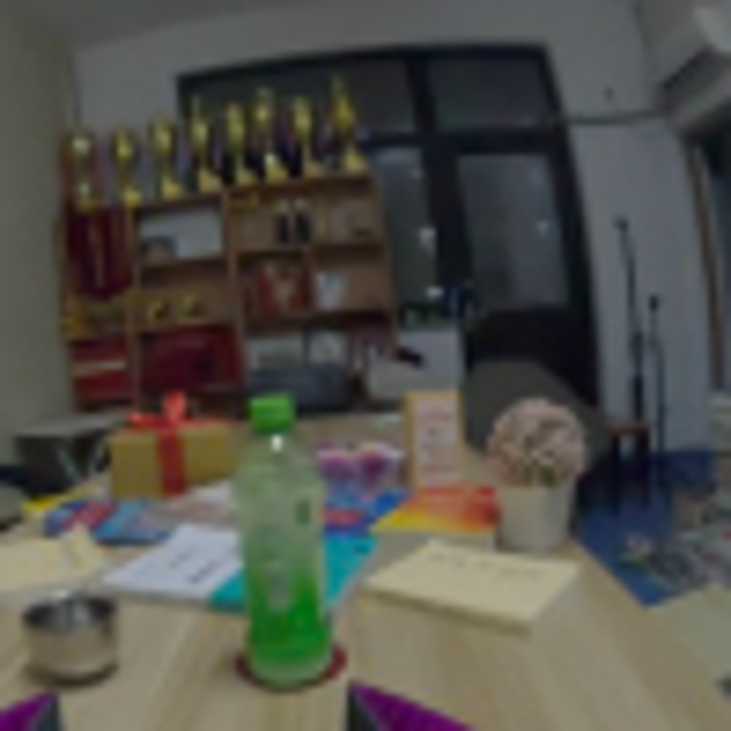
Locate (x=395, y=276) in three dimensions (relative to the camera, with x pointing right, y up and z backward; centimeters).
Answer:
(18.3, 50.8, -369.6)

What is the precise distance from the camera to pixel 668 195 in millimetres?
3663

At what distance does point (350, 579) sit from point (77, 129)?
12.123 feet

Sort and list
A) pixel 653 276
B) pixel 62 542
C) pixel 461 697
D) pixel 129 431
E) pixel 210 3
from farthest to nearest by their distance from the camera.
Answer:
1. pixel 653 276
2. pixel 210 3
3. pixel 129 431
4. pixel 62 542
5. pixel 461 697

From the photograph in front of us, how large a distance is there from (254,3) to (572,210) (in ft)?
7.31

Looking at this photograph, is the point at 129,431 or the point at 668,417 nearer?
the point at 129,431

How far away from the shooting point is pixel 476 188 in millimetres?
3691

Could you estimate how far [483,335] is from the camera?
3.73 meters

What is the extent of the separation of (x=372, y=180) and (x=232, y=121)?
841 millimetres

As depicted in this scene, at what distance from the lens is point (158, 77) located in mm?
3540

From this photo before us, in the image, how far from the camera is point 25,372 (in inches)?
109.50

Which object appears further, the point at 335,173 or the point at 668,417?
the point at 668,417

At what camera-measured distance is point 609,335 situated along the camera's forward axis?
3.70 metres

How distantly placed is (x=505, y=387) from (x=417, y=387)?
460mm

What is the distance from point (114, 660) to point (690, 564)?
212.2cm

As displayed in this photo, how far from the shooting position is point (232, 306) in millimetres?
3435

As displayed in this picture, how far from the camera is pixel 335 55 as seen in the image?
11.789 feet

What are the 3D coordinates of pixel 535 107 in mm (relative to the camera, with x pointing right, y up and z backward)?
(1124, 1592, -3673)

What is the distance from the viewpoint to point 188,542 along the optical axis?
750 mm

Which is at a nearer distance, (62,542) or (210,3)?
(62,542)

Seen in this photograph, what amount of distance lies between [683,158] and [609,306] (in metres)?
1.18

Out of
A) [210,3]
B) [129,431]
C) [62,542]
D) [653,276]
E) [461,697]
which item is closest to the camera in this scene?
[461,697]

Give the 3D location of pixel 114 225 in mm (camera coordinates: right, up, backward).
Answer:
(-1343, 808, -3327)
